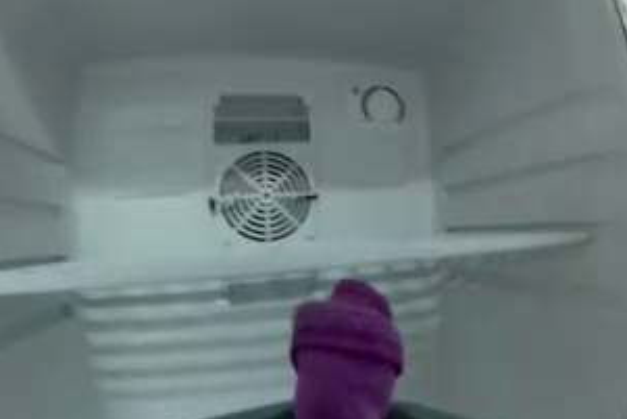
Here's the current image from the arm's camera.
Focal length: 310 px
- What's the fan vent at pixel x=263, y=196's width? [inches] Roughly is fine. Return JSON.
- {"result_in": 3}
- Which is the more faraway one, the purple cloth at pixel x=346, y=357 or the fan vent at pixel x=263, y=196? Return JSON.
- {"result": "fan vent"}
